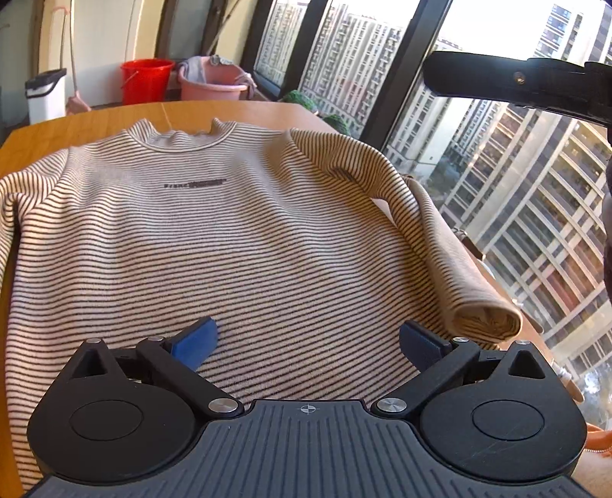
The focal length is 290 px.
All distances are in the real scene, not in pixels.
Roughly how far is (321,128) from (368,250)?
11.39 inches

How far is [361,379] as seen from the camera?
145 millimetres

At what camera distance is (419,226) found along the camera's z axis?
0.728 ft

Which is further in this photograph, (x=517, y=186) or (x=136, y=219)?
(x=517, y=186)

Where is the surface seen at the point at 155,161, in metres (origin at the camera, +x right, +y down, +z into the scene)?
(-0.132, -0.080, 0.216)

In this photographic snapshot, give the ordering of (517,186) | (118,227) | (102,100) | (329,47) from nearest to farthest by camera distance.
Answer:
(118,227), (517,186), (329,47), (102,100)

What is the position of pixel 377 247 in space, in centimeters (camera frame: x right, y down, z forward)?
(5.6, -0.5, 21.8)

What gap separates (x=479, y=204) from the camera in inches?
31.81

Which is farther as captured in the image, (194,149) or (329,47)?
(329,47)

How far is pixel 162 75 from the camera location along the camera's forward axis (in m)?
1.258

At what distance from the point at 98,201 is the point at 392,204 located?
0.776ft

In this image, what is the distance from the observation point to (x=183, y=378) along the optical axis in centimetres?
6.9

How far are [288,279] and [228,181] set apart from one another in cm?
10.5

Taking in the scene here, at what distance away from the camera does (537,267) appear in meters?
0.703

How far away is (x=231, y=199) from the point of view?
0.691 feet

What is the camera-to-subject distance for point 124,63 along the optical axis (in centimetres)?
116.9

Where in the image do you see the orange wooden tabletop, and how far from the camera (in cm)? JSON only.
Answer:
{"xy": [96, 119], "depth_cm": 27.3}

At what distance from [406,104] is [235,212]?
0.924m
